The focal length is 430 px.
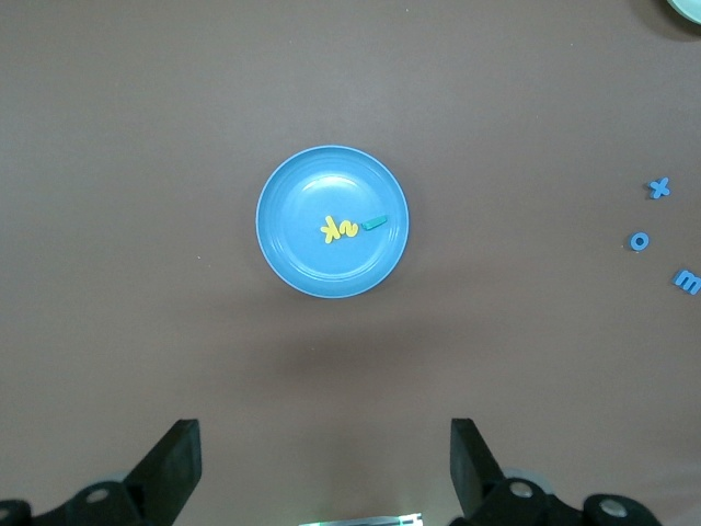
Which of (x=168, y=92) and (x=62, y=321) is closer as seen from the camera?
(x=168, y=92)

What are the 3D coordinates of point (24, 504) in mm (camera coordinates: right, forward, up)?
(-78, 100, -56)

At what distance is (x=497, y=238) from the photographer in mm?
581

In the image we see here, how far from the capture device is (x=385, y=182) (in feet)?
1.800

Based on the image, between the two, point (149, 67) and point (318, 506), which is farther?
point (318, 506)

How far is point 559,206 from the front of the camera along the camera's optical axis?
0.575 meters

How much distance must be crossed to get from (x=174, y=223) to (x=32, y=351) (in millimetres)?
282

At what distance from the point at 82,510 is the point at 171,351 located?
1.784 feet

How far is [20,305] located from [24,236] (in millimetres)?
98

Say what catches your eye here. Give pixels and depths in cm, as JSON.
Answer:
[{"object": "round blue plate", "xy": [288, 254], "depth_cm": 56.9}, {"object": "brown table", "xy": [131, 132], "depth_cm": 54.4}, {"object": "round medium-blue plate", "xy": [333, 221], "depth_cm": 56.5}]

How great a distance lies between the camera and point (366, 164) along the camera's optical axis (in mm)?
544

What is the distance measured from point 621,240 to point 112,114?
0.701 metres

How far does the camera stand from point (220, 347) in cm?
60.2

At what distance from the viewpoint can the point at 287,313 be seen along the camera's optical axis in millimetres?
595

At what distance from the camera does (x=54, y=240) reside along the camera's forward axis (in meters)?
0.568

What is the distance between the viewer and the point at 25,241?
56.7 cm

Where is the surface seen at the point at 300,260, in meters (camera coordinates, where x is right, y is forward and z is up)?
(-0.072, 0.573, 0.010)

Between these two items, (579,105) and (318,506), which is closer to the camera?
(579,105)
